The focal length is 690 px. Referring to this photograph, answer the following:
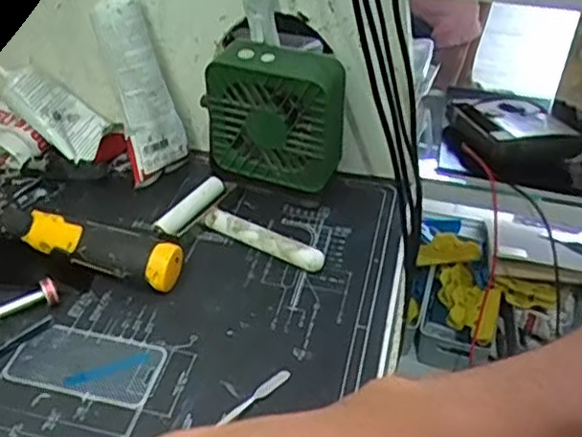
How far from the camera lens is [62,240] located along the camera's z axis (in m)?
0.461

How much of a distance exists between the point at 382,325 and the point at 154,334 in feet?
0.473

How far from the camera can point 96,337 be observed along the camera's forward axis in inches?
16.91

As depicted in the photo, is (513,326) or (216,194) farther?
(513,326)

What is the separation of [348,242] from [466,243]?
640 millimetres

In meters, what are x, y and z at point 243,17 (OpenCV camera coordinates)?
(-0.034, -0.145, 0.500)

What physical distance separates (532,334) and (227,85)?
2.257ft

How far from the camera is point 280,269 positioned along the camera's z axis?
1.572ft

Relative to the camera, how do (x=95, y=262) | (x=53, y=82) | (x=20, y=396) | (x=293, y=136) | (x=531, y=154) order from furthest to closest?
(x=531, y=154), (x=53, y=82), (x=293, y=136), (x=95, y=262), (x=20, y=396)

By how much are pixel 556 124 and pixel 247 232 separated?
0.594 m

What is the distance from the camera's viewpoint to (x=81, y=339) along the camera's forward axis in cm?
42.8

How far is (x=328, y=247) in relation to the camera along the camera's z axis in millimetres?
494

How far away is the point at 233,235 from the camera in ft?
1.629

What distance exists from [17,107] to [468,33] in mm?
1051

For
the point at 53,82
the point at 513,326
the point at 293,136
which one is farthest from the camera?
the point at 513,326

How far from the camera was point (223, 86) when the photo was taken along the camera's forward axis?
498mm

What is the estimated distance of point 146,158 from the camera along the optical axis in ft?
1.766

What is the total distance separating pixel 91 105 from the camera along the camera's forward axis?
58.5cm

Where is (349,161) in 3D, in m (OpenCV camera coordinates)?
(0.047, -0.046, 0.560)

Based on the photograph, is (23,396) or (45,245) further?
(45,245)

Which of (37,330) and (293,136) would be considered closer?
(37,330)

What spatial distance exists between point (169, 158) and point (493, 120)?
1.778 ft

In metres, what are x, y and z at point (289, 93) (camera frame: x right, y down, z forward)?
(-0.001, -0.086, 0.478)
